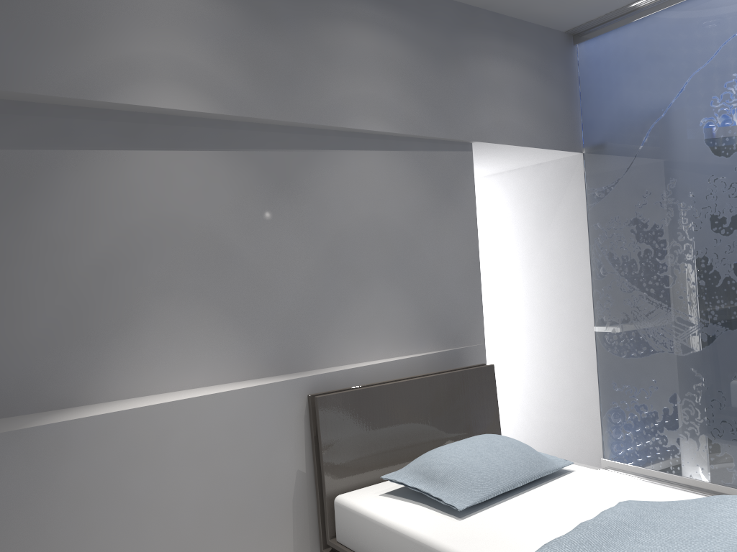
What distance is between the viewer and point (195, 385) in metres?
2.56

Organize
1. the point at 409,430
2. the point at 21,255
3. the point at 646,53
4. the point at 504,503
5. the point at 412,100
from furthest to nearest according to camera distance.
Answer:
the point at 646,53 → the point at 412,100 → the point at 409,430 → the point at 504,503 → the point at 21,255

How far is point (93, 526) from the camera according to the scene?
210 centimetres

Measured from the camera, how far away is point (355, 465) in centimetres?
270

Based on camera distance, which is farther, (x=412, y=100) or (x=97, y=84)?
(x=412, y=100)

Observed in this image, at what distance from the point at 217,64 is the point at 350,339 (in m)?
1.33

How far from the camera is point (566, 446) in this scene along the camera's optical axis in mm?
4259

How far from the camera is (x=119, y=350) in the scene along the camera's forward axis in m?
2.40

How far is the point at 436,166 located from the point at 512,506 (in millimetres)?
1740

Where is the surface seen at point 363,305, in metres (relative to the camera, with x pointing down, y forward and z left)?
(0.14, 3.04, 0.03)

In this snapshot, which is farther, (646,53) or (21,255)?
(646,53)

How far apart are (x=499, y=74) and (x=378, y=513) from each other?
8.10 ft

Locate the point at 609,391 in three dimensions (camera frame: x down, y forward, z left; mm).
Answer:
(713, 3939, -1486)

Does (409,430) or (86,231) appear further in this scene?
(409,430)

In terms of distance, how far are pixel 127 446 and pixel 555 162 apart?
125 inches

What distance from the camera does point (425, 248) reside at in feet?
10.7

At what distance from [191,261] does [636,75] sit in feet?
9.01

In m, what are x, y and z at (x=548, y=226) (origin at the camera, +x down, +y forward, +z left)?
(-0.34, 4.29, -1.21)

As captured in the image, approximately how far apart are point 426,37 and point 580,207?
60.5 inches

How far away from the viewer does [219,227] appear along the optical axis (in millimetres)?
2644

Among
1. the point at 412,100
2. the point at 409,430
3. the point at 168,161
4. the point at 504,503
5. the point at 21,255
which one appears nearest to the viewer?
the point at 21,255

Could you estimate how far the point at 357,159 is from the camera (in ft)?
10.0

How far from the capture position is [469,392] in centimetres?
310
